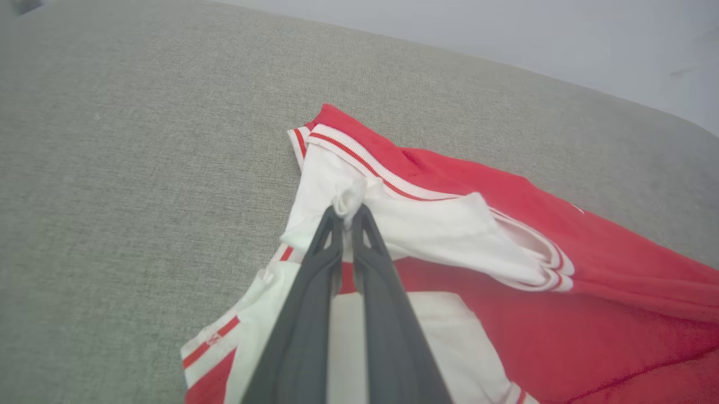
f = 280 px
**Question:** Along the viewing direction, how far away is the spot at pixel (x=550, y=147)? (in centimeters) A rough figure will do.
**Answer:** 26cm

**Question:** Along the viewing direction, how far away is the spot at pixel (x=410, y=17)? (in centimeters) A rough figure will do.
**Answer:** 53cm

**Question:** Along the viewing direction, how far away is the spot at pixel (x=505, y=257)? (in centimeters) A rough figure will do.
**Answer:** 14cm

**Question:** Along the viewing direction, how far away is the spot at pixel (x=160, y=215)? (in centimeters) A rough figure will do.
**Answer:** 15cm

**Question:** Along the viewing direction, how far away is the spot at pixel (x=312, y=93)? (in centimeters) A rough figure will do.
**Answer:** 24cm

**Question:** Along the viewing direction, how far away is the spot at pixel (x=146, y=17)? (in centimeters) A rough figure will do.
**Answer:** 29cm

